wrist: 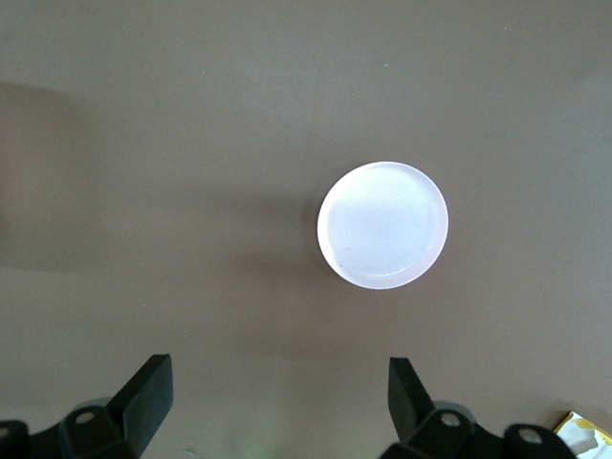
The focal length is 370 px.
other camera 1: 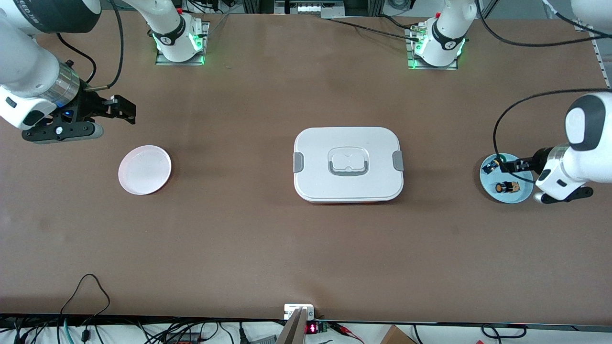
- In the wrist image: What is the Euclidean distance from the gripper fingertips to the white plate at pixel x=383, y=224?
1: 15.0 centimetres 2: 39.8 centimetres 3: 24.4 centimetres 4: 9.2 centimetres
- 2: 39.8 centimetres
